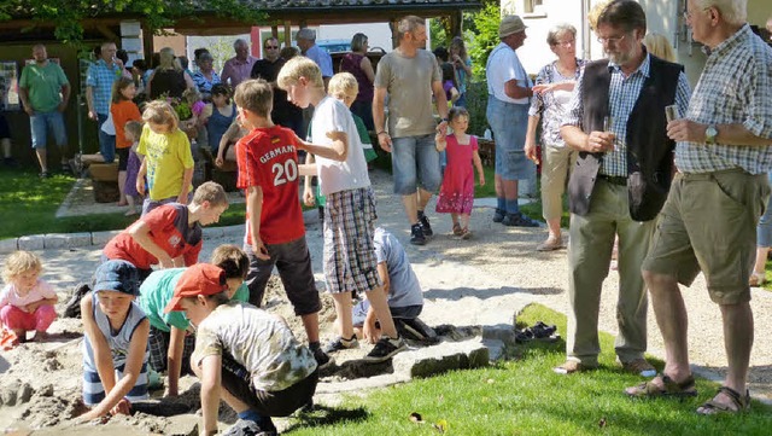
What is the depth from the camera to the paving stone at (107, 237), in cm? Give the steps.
Opposite edges: (91, 234), (119, 232)
Real span parallel to the image plane ≈ 30.3 cm
Span in the image = √((119 − 91)² + (234 − 232)²) = 28 px
Focal length ≈ 1120 px
Distance from the camera = focal length × real span / span in the image = 1120 × 30.3 / 28 = 1212.0 cm
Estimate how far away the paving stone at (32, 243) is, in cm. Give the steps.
Opposite edges: (17, 244), (44, 241)
Real span parallel to the image plane ≈ 28.9 cm
Span in the image = √((44 − 17)² + (244 − 241)²) = 27 px
Distance from the camera = focal length × real span / span in the image = 1120 × 28.9 / 27 = 1198.8 cm
